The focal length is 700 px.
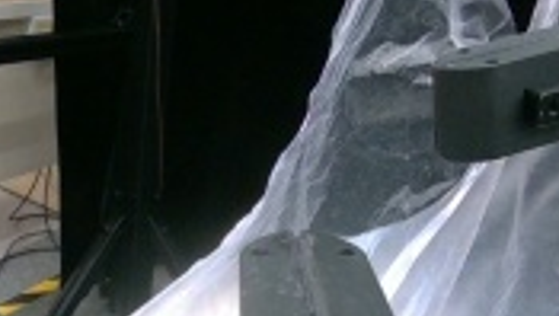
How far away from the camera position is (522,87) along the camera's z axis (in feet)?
0.55

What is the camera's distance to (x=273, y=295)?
93mm

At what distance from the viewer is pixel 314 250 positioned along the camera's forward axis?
0.397 feet

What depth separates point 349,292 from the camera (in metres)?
0.10

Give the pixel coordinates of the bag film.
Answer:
(512, 263)
